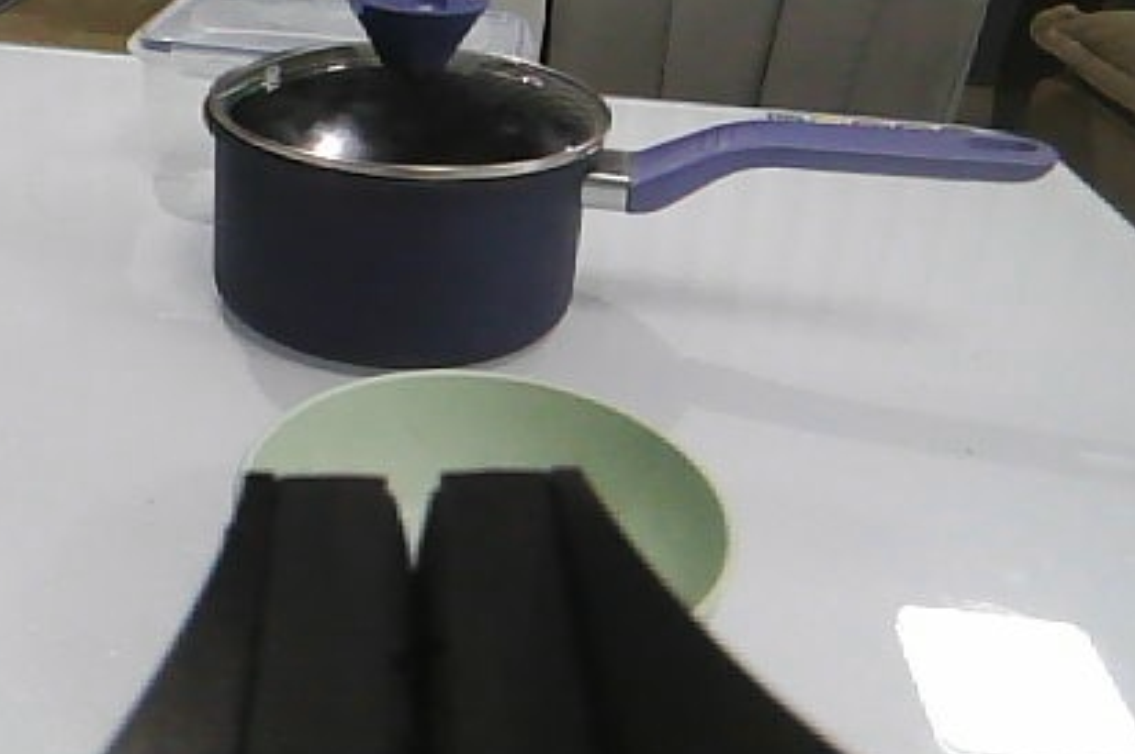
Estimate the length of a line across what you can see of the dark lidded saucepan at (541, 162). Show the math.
Real size ~ 31.7 cm
Opposite edges: (215, 184), (1004, 133)
Apparent size = sqrt((1004 - 215)**2 + (184 - 133)**2) = 791 px
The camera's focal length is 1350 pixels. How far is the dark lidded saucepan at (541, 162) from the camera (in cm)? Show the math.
Distance = focal length * real size / apparent size = 1350 * 31.7 / 791 = 54.1 cm
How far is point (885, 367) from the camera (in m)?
0.585
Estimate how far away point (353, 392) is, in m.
0.417
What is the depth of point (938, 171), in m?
0.545
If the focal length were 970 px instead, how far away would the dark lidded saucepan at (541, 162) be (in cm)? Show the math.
Distance = focal length * real size / apparent size = 970 * 31.7 / 791 = 38.9 cm
